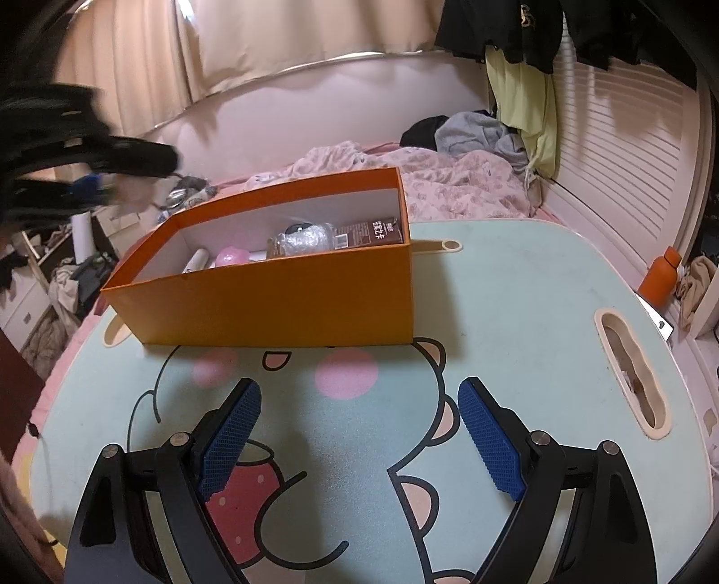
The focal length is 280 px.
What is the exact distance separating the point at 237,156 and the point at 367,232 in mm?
1505

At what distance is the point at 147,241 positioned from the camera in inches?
8.25

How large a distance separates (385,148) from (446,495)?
4.628 feet

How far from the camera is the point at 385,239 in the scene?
20.3 cm

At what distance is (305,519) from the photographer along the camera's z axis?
0.094m

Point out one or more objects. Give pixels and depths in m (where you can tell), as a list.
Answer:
- orange bottle [661, 274]
- table [494, 315]: 0.165 m
- box [279, 306]: 0.142 m

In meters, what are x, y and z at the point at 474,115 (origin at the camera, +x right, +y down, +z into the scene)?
(0.495, -0.817, 0.908)

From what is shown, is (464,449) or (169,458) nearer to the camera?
(169,458)

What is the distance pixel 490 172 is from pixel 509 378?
978 mm

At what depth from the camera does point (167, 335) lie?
0.178 m

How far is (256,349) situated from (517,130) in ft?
3.595

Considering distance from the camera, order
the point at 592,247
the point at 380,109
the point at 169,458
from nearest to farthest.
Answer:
the point at 169,458
the point at 592,247
the point at 380,109

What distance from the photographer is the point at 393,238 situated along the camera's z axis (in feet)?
0.661

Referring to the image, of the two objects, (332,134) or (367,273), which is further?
(332,134)

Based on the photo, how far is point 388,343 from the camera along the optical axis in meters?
0.161

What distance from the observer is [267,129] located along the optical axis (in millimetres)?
1201

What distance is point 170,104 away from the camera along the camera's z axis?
946 mm

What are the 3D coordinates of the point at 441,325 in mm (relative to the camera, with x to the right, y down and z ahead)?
(52, 12, 167)
